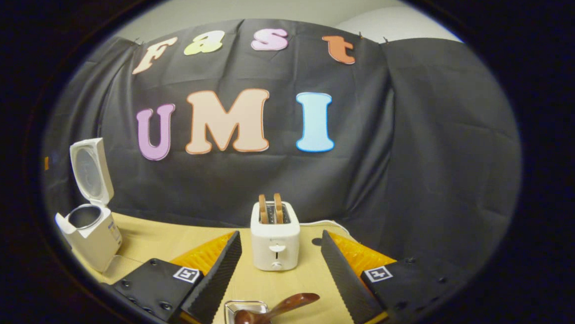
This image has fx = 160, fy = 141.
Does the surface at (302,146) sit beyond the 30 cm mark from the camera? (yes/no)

yes

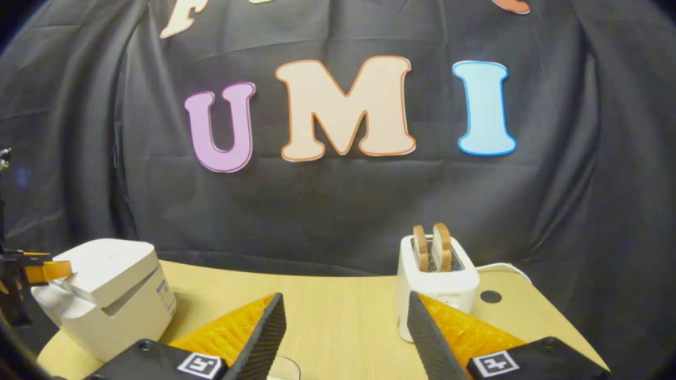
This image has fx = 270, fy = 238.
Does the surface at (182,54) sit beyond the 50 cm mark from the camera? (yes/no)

yes

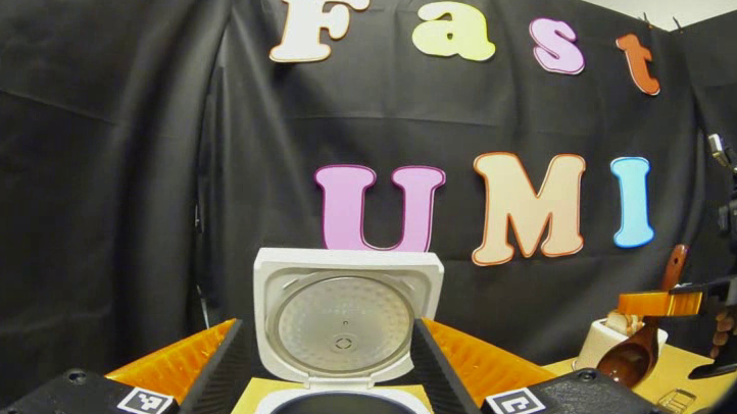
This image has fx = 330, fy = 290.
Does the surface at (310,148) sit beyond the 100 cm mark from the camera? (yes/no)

no

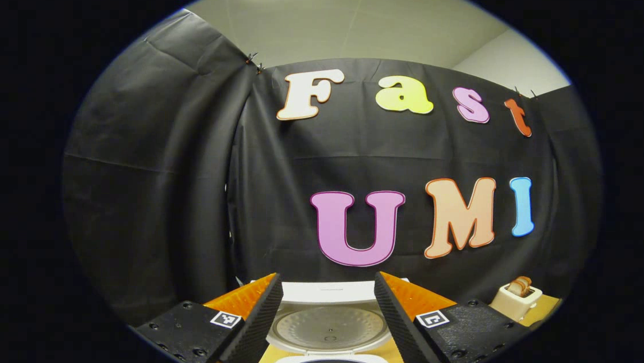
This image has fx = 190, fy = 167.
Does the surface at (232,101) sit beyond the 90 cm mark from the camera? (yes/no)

no

